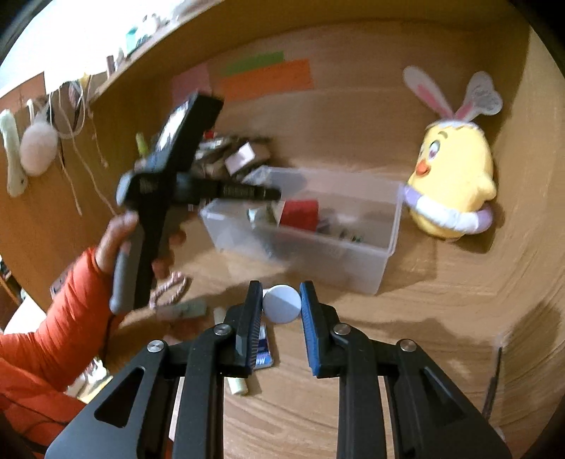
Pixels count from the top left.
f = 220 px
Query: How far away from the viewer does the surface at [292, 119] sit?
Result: 39.9 centimeters
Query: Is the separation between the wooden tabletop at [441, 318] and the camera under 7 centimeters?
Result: No
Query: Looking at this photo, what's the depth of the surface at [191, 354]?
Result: 6.3 centimeters
